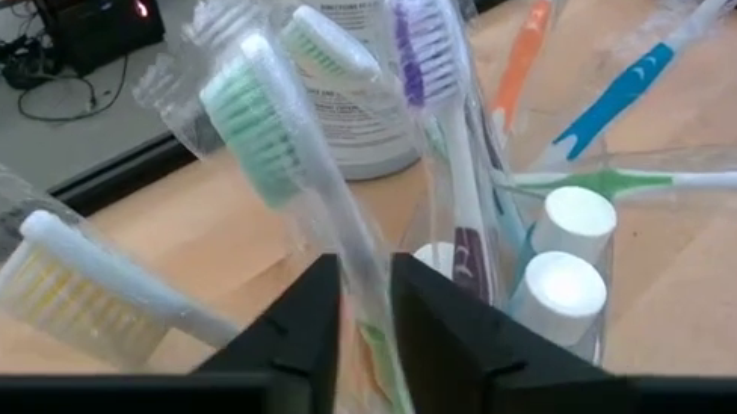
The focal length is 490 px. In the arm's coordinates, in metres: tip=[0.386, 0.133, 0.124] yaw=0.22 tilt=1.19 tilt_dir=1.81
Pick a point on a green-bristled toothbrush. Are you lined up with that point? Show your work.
Green-bristled toothbrush: pixel (268, 135)
Where the gripper would land if it went straight down: below the image
Gap right in the image ≈ -0.020 m
Gap up in the image ≈ 0.023 m
Image right, in the arm's axes = (cos(yaw), sin(yaw)) = (cos(0.22), sin(0.22)) = (0.976, 0.218)
Image up, in the arm's axes = (-sin(yaw), cos(yaw)) = (-0.218, 0.976)
Move = gap right × image right + gap up × image up = -0.020 × (0.976, 0.218) + 0.023 × (-0.218, 0.976) = (-0.025, 0.018) m
New position = tip + move = (0.386, 0.133) + (-0.025, 0.018) = (0.361, 0.151) m
Distance to move = √((-0.025)² + 0.018²) = 0.031 m
Lined up (within 0.02 m)? 0.031 ≥ 0.02, so no
